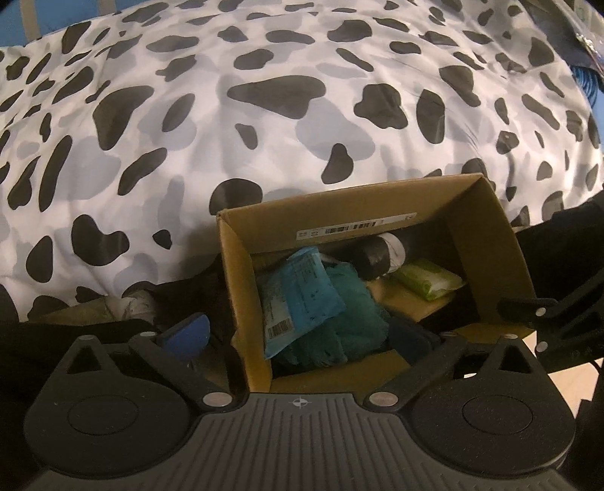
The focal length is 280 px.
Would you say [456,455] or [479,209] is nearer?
[456,455]

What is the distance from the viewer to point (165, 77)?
28.4cm

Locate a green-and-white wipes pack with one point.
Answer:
(427, 283)

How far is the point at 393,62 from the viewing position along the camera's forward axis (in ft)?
1.026

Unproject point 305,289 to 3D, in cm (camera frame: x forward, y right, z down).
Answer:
(25.8, 0.6, 3.5)

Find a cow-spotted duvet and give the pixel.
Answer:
[264,125]

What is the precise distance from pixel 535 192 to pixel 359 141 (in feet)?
1.053

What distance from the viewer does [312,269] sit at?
0.903ft

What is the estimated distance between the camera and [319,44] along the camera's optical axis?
32.0 centimetres

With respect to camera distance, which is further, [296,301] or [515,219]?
[515,219]

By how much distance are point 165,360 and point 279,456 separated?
1.97 inches

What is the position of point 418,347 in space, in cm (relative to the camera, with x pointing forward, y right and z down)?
(9.9, 4.7, 3.8)

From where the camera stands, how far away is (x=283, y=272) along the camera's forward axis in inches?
11.58

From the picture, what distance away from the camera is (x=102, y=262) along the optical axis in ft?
0.825

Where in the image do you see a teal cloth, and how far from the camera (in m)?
(351, 321), 0.241 m

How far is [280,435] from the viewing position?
0.050 meters

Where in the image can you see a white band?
[394,252]

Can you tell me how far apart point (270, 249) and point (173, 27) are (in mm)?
417

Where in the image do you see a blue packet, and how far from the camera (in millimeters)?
[302, 298], 252 millimeters

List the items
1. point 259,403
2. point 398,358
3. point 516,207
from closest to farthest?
point 259,403 → point 398,358 → point 516,207

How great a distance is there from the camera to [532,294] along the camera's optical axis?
0.195m

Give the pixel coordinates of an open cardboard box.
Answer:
[242, 272]

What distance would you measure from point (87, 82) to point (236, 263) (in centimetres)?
39.4
